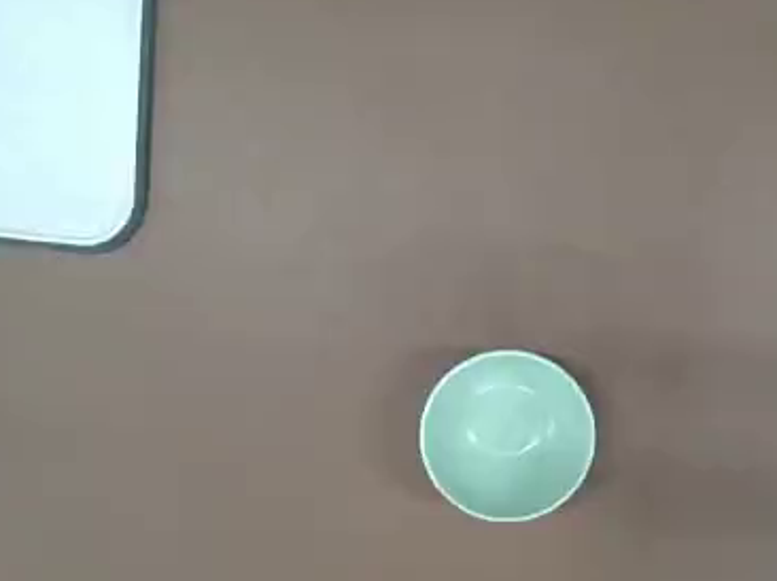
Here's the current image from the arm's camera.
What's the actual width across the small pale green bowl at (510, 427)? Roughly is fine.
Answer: Close to 5 inches.
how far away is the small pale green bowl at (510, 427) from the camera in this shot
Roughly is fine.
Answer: Depth: 24 inches.
